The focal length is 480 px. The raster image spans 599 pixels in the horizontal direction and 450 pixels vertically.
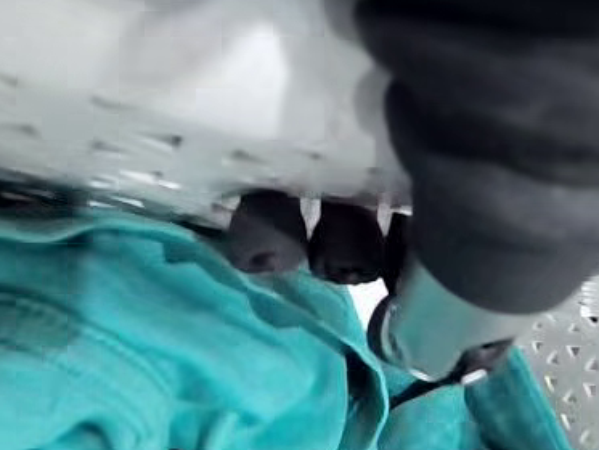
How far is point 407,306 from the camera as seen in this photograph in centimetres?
8.7

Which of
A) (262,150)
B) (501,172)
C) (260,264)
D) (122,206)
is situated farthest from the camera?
(122,206)

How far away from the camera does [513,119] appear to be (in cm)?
4.9

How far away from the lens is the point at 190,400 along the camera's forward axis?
0.13 m

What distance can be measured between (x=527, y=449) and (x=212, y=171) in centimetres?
17.0

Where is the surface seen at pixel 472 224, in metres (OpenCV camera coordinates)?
(0.022, 0.000, 0.060)

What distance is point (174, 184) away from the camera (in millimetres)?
104

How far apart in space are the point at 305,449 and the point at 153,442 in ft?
0.16

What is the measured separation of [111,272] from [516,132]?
10.5 centimetres

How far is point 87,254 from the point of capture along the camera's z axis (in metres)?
0.12

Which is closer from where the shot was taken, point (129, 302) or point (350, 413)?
point (129, 302)

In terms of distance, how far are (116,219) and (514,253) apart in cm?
10.2

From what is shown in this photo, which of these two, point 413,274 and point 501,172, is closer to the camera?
point 501,172

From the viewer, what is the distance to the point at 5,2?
0.181ft

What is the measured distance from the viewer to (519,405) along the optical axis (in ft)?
0.61

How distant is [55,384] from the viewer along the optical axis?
0.11 m

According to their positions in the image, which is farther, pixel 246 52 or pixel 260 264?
pixel 260 264

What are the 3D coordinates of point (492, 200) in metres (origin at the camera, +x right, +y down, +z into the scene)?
(0.023, -0.003, 0.057)

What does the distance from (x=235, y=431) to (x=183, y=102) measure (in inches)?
4.12

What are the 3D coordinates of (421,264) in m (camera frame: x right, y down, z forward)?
(0.019, 0.006, 0.076)

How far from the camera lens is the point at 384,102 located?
0.07m

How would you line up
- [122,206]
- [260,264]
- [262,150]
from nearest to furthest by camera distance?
[262,150], [260,264], [122,206]

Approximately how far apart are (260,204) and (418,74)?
5.3 centimetres
